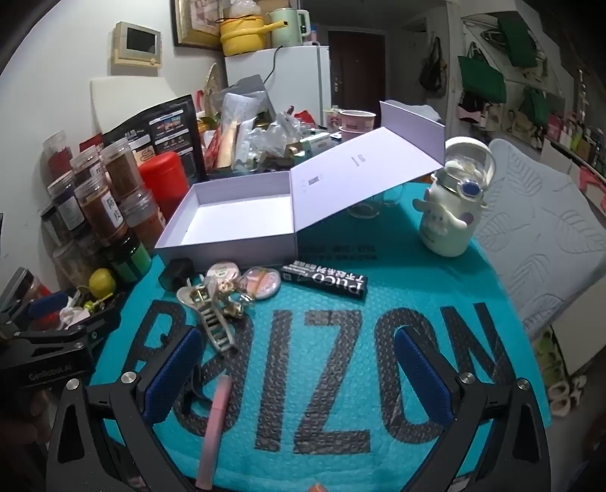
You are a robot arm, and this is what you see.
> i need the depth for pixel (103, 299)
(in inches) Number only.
11.7
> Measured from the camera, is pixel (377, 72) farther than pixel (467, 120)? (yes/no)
yes
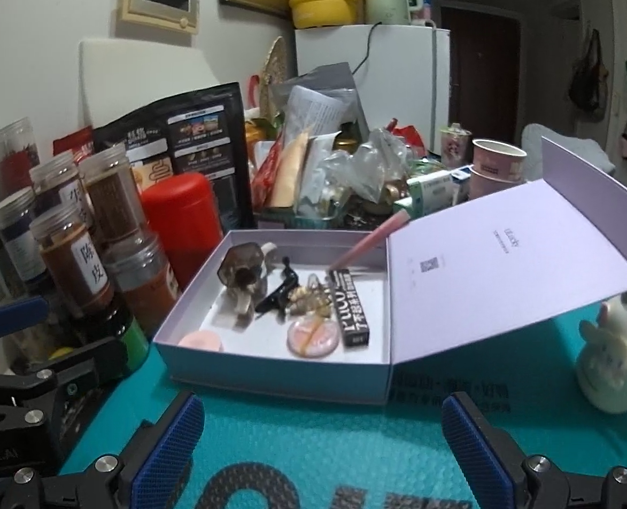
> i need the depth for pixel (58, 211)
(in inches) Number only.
9.6
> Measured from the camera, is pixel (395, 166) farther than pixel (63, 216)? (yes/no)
yes
